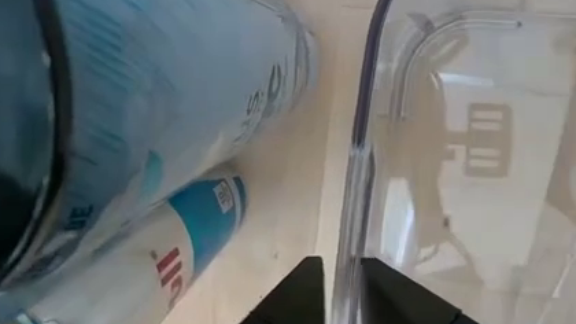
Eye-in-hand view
Compute the depth of the spot at pixel (x=510, y=58) in camera coordinates.
About 6.8 inches

Depth to the spot at pixel (x=329, y=199), please.
About 7.8 inches

Along the viewing direction, how far away is the spot at pixel (x=401, y=142)?
About 7.4 inches

